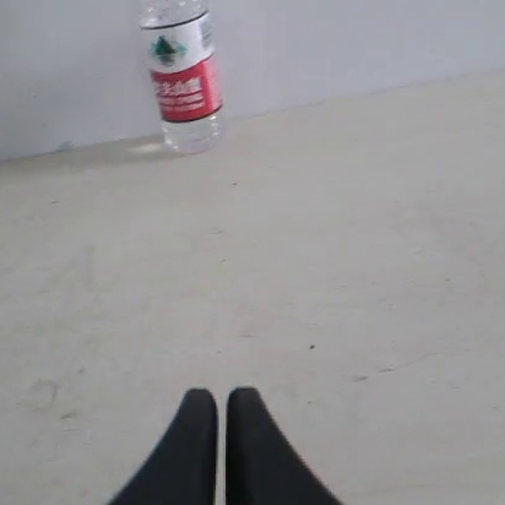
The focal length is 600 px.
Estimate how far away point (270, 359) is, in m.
0.37
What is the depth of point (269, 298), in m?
0.41
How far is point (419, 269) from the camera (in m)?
0.41
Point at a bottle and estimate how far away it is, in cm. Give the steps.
Position in the image: (175, 25)
Endpoints: (152, 79), (215, 69)
Size in pixels = √((215 − 152)² + (79 − 69)²) = 64 px
Physical size ≈ 6.0 cm
Depth = focal length × physical size ÷ size in pixels = 600 × 6.0 ÷ 64 = 56.2 cm
